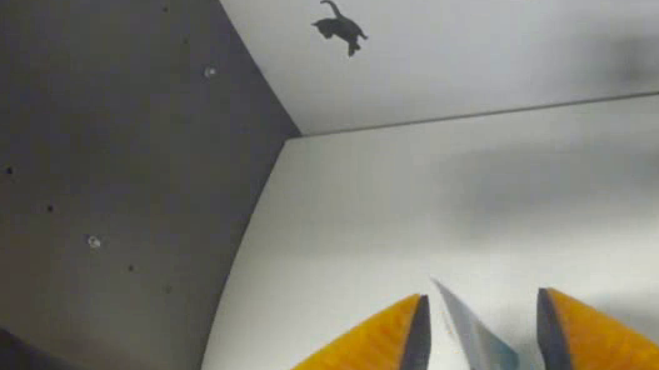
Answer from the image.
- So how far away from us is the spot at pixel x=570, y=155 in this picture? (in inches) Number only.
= 9
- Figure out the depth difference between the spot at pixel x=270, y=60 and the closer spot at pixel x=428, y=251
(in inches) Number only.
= 4
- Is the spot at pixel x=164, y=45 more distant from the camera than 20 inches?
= Nope.
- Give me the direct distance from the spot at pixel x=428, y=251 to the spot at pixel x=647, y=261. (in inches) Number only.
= 5
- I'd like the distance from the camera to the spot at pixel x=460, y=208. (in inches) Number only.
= 10
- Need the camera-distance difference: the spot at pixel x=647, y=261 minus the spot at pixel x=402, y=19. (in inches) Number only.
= -4
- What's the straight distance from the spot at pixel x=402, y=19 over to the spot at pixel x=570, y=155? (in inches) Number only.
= 7
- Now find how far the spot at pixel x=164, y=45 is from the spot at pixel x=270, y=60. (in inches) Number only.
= 4
